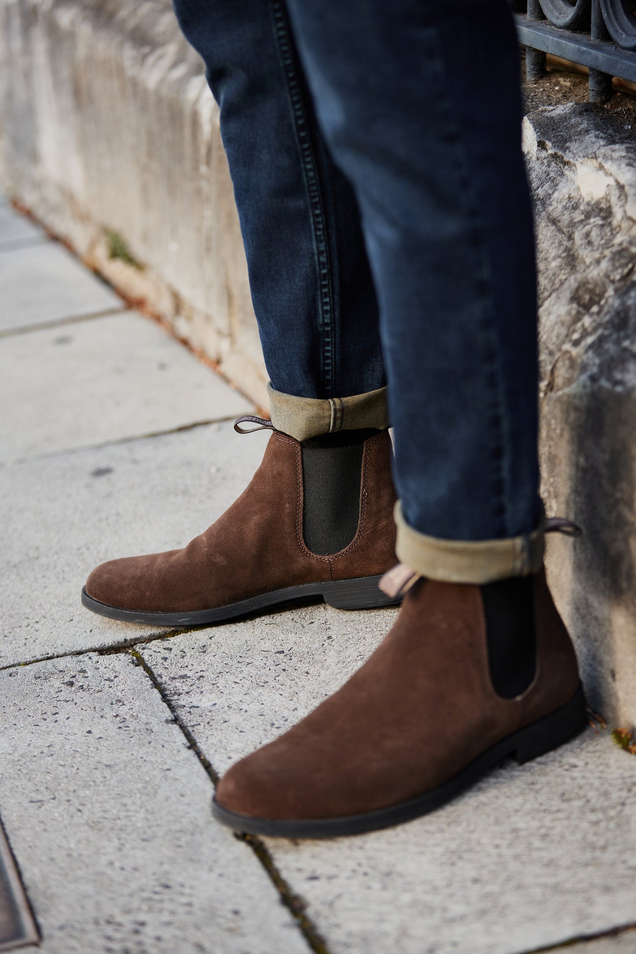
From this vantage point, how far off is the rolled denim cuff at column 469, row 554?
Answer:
104.7 centimetres
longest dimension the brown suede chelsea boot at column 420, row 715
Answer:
28.1 centimetres
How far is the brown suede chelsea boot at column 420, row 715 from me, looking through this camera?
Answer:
107.9 centimetres
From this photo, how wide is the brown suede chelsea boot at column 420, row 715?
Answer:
12.0 centimetres
